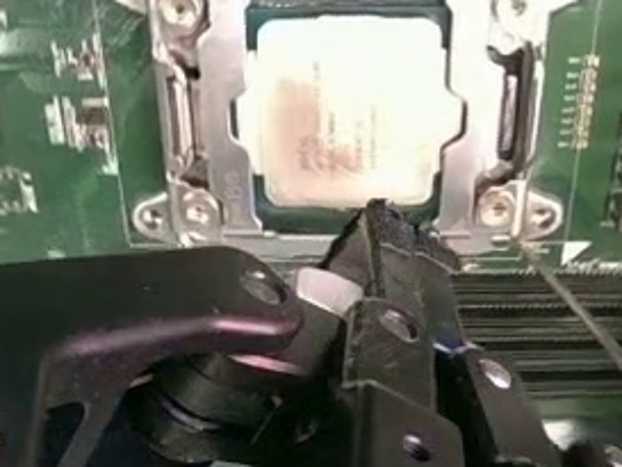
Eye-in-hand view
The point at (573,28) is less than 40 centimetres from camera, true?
yes

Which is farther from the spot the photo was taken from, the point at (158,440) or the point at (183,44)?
point at (183,44)

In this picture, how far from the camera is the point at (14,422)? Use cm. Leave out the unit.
7.3

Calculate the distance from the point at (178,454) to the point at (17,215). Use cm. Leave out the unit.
13.1

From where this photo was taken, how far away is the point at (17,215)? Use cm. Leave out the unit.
22.1

